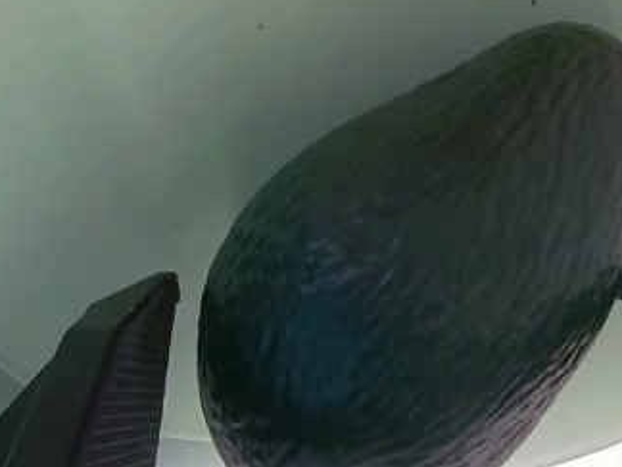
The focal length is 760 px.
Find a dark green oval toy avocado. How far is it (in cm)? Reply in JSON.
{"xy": [425, 273], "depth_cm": 10.1}
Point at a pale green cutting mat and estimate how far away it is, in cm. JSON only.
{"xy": [212, 4], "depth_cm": 13.6}
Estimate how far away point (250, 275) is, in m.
0.11
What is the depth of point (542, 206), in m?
0.11
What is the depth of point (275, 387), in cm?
10.5
